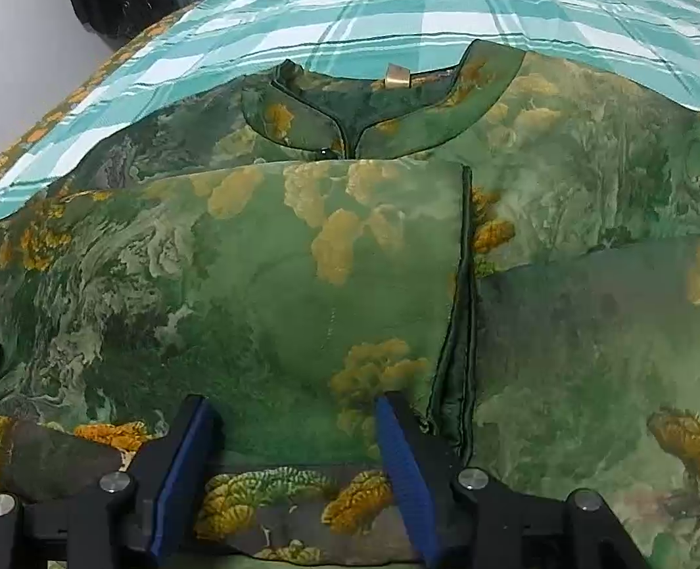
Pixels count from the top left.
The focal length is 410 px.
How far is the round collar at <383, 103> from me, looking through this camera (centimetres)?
20.2cm.

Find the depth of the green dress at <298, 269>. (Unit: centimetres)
11.6cm.

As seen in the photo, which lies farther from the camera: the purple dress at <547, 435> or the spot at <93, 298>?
No purple dress visible.

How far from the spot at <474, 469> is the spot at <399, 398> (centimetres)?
3.0cm.

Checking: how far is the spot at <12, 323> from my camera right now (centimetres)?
14.1cm.

